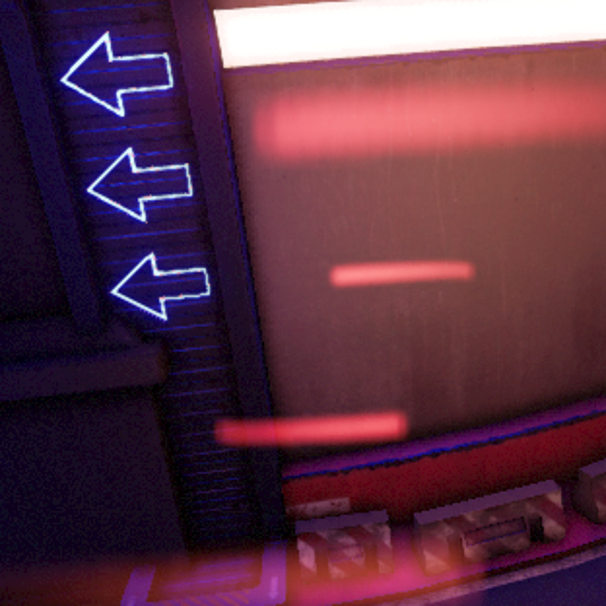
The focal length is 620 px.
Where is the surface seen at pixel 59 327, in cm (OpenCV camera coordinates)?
(-348, 39, 942)

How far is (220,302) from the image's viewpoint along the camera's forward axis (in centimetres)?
941

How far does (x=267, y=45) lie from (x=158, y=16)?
5.49ft

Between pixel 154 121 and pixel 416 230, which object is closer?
pixel 154 121

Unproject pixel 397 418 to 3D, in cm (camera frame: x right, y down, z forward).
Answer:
(172, 208, 1085)

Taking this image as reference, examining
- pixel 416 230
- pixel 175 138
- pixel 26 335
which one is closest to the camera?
pixel 175 138

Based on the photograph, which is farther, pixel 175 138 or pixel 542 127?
pixel 542 127

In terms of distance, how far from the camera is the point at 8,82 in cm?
865

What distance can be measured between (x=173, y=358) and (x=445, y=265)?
462 centimetres

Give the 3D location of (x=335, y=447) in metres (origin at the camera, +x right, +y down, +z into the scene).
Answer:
(0.61, 2.60, 10.89)

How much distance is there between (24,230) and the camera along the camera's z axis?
9183mm

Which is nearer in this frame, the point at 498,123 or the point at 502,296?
the point at 498,123

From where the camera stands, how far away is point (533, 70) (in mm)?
9651

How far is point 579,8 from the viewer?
9.92m

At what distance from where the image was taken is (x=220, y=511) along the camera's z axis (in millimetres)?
10396

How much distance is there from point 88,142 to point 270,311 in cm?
354

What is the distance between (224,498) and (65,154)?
5741mm

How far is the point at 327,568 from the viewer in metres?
9.68

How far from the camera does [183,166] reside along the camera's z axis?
8876 millimetres

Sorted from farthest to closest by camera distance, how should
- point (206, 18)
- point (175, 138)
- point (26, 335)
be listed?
1. point (26, 335)
2. point (175, 138)
3. point (206, 18)

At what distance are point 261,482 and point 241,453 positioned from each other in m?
0.57

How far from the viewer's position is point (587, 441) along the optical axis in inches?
438

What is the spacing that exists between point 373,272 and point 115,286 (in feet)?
12.9
